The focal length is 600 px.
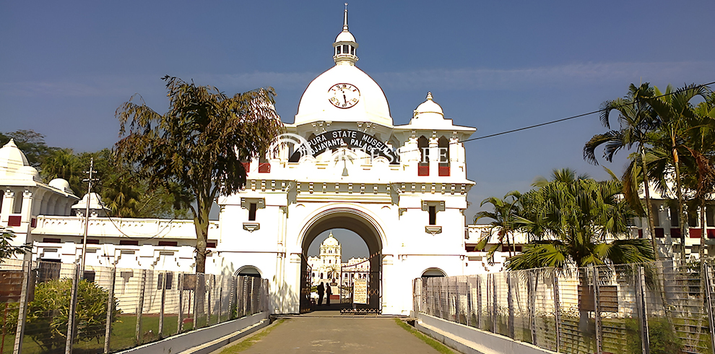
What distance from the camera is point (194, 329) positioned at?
1525 cm

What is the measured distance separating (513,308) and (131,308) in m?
8.13

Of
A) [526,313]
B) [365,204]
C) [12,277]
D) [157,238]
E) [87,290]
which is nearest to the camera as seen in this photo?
[12,277]

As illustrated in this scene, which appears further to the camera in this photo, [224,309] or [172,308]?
[224,309]

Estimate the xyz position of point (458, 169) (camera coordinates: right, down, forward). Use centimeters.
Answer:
(520, -39, 3055)

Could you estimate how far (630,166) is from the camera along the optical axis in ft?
61.3

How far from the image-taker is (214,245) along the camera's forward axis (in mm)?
36000

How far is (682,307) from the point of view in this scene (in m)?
7.82

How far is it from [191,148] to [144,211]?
38383 mm

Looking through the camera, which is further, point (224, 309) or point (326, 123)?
point (326, 123)

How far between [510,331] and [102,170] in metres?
48.5

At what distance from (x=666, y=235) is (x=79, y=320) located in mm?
32016

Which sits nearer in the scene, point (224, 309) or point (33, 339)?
point (33, 339)

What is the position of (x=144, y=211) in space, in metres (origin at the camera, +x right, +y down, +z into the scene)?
(-19.62, 3.15, 54.78)

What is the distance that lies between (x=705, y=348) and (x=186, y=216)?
52043mm

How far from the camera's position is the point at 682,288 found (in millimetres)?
7801

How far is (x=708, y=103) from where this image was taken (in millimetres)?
18047

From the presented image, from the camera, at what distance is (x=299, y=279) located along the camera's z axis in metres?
29.3

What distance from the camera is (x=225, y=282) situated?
18672mm

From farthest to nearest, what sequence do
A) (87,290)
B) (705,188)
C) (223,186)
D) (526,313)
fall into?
(223,186) → (705,188) → (526,313) → (87,290)

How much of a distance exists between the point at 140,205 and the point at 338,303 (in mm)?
19645

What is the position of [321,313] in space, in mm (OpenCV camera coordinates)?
(-1867, 7005, 30500)

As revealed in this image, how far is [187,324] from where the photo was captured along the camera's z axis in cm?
1470
